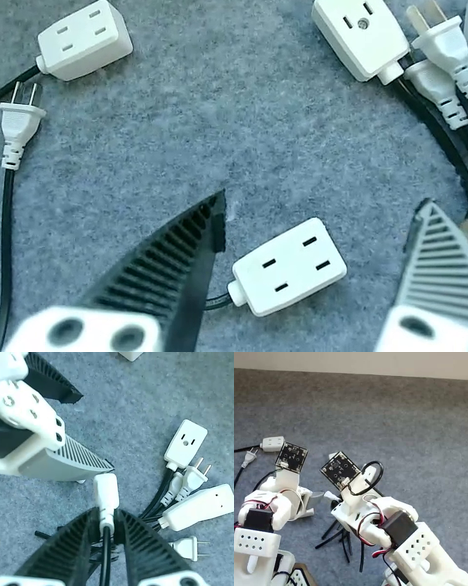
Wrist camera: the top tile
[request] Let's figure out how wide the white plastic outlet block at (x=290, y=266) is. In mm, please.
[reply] Something like 29mm.
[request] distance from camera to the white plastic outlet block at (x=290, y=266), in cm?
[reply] The white plastic outlet block at (x=290, y=266) sits about 17.2cm away.
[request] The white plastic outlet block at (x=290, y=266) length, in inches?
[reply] Approximately 2.1in.
